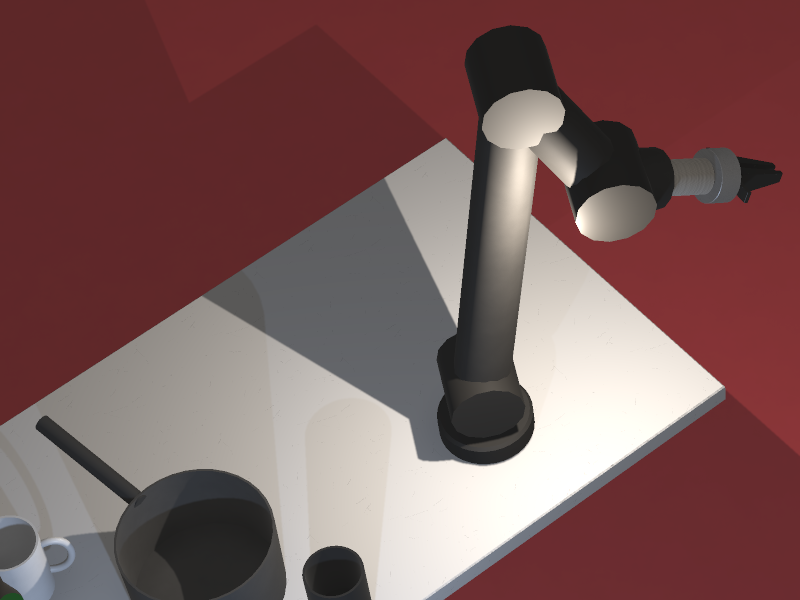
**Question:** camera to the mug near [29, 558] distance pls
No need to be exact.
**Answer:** 11ft.

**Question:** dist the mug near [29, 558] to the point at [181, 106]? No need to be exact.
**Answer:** 6ft.

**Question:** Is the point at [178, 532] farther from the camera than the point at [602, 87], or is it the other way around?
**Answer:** The point at [602, 87].

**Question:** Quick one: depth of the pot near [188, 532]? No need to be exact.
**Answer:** 12ft.

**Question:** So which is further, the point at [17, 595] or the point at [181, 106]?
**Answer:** The point at [181, 106].

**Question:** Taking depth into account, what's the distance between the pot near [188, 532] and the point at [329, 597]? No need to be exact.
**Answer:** 1ft.

